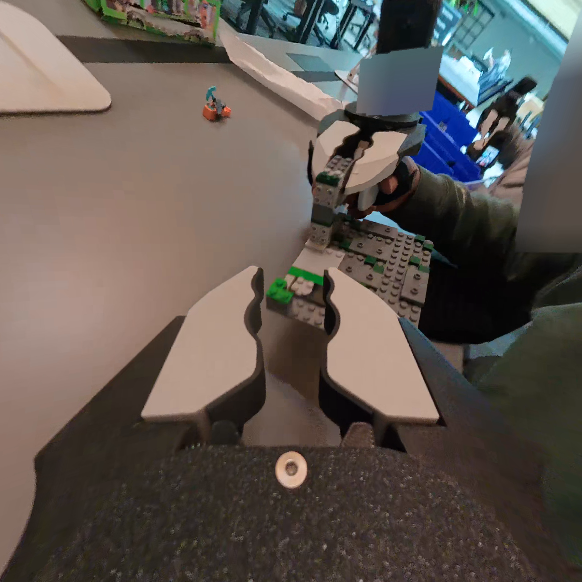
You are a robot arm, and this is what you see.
(1) I need to know which is nearer the camera, the grey table at (118, 195) or the surface at (210, 119).
A. the surface at (210, 119) B. the grey table at (118, 195)
Solution: B
(2) Depth reading at the grey studded baseplate at (389, 270)?
A. 202 millimetres B. 114 millimetres C. 64 millimetres
Solution: A
(3) Distance of the surface at (492, 207) from the lens?
A. 741 millimetres B. 346 millimetres
Solution: B
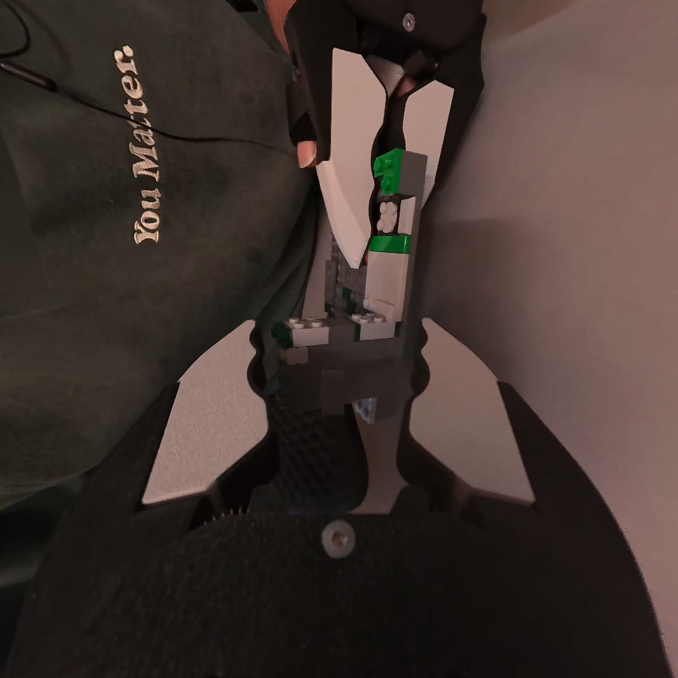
(4) I need to know which is nearer the camera, the surface at (491, 422) or the plain pale wall at (550, 256).
A. the plain pale wall at (550, 256) B. the surface at (491, 422)
Solution: B
(5) Depth reading at the model at (385, 279)?
A. 70 millimetres B. 143 millimetres
Solution: B
(6) Distance of the surface at (180, 392) from the lens?
A. 85 millimetres B. 121 millimetres
Solution: A
